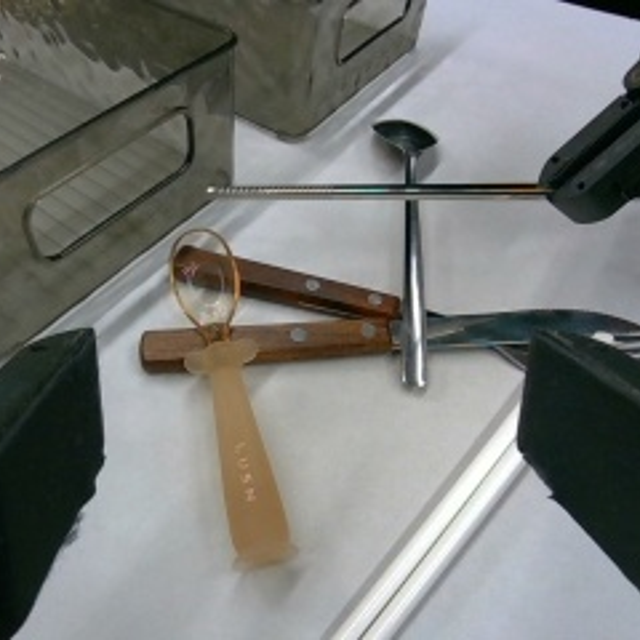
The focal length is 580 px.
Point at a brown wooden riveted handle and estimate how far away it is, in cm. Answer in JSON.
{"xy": [340, 340], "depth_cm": 22.6}
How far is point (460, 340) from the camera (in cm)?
23.2
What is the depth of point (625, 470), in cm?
7.5
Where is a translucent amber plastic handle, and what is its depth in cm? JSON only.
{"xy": [257, 526], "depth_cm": 17.5}
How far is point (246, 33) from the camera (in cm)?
29.0
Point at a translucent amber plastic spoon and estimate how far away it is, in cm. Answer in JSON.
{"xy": [206, 278], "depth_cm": 24.9}
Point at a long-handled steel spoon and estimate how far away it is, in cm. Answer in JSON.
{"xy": [398, 132], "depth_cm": 31.3}
